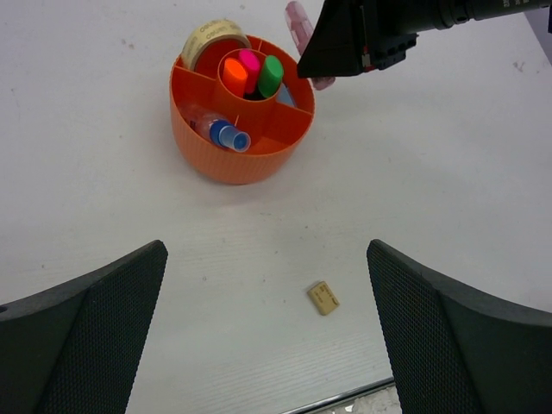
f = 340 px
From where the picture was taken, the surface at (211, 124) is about 11.8 in away.
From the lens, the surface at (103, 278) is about 4.0 in away.
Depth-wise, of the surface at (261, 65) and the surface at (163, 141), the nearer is the surface at (261, 65).
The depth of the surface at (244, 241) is 15.1 in.
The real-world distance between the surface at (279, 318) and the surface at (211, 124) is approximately 8.4 in.
